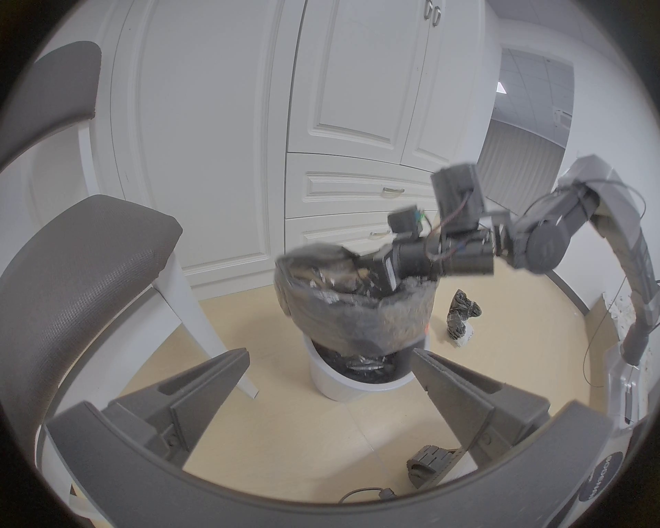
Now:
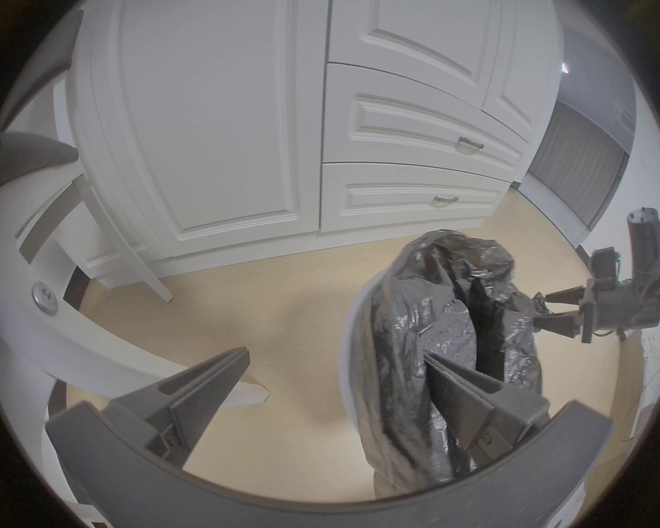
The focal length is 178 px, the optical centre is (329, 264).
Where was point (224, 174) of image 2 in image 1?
[217, 227]
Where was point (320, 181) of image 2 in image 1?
[284, 231]
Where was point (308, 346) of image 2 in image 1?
[284, 352]
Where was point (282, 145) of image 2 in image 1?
[258, 208]
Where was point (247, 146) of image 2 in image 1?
[234, 209]
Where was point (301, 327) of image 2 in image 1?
[278, 339]
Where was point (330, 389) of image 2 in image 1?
[305, 382]
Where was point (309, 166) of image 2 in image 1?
[276, 221]
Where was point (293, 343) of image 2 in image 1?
[273, 351]
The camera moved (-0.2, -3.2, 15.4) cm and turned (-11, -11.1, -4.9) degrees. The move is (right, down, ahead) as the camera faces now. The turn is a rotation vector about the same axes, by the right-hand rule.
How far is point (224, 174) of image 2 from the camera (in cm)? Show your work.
Same point in image 1: (217, 227)
Lens distortion: too large to triangulate
Depth: about 28.1 cm
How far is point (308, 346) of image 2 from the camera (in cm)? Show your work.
Same point in image 1: (284, 352)
Lens distortion: too large to triangulate
Depth: about 36.2 cm
